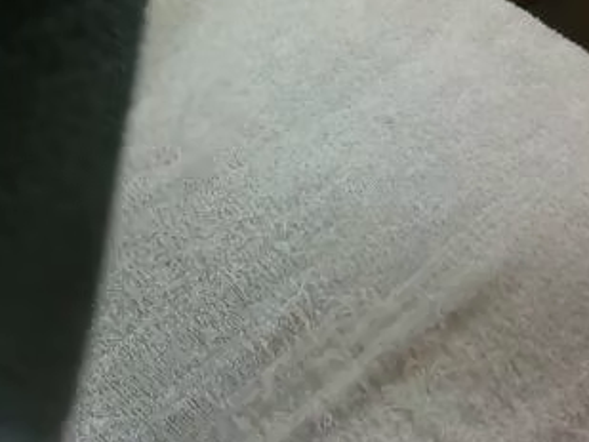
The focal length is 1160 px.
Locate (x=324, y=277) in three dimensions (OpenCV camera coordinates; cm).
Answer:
(1.4, 2.6, 53.0)

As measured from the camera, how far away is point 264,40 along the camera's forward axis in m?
0.630

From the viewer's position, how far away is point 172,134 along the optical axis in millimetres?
566

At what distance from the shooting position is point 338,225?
0.554 m

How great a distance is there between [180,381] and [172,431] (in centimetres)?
2.4

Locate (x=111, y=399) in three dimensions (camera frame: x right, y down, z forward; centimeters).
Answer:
(-7.3, 7.1, 46.0)

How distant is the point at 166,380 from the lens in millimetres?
472

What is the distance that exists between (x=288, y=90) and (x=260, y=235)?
105 millimetres

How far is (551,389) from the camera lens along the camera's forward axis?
20.43 inches

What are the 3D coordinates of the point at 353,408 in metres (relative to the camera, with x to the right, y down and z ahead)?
(0.025, 0.079, 0.486)

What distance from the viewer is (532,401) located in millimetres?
512

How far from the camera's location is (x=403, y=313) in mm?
527

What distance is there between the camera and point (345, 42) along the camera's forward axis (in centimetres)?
64.7

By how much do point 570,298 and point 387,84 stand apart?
0.156m

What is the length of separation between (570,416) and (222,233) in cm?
17.5

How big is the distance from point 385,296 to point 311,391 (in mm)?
68

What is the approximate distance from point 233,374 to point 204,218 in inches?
3.39

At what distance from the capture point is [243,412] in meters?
0.472
